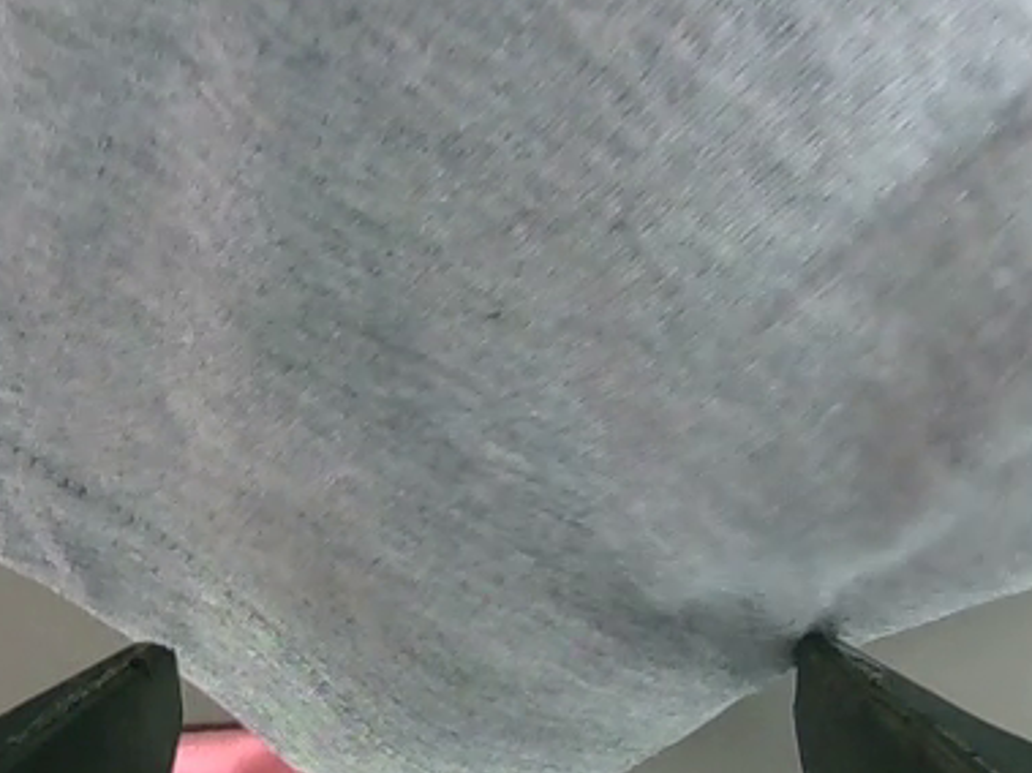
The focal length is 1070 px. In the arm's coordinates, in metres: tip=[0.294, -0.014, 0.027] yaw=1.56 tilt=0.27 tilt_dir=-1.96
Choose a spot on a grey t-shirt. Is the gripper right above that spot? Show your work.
Grey t-shirt: pixel (480, 303)
Spot straight below the gripper: (481, 666)
Error right in the picture ≈ 0.000 m
Error up in the picture ≈ 0.057 m
Picture right, in the arm's axes = (cos(yaw), sin(yaw)) = (cos(1.56), sin(1.56)) = (0.011, 1.000)
Picture up, in the arm's axes = (-sin(yaw), cos(yaw)) = (-1.000, 0.011)
Move = error right × picture right + error up × picture up = 0.000 × (0.011, 1.000) + 0.057 × (-1.000, 0.011) = (-0.057, 0.001) m
Target = tip + move = (0.294, -0.014) + (-0.057, 0.001) = (0.237, -0.013) m
Distance to move = √((-0.057)² + 0.001²) = 0.057 m
Lined up (within 0.02 m)? 0.057 ≥ 0.02, so no
